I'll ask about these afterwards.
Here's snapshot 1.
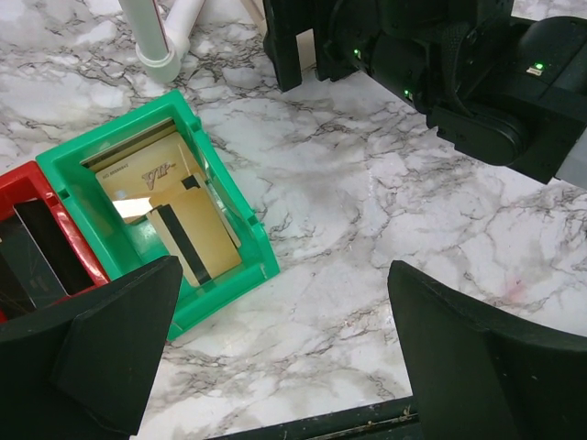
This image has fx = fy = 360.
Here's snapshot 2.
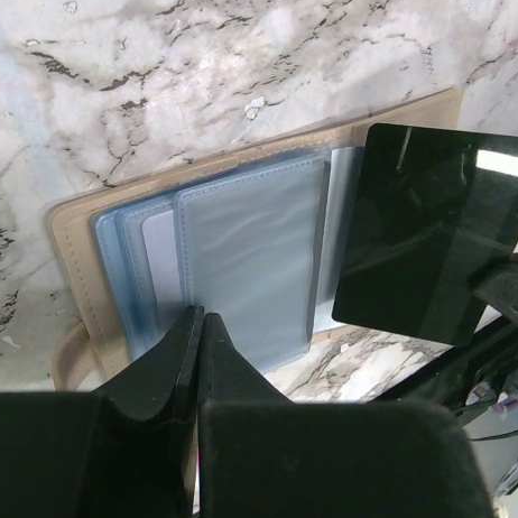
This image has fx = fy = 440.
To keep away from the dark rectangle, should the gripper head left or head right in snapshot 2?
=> left
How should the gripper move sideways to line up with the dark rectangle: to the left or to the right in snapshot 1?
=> left
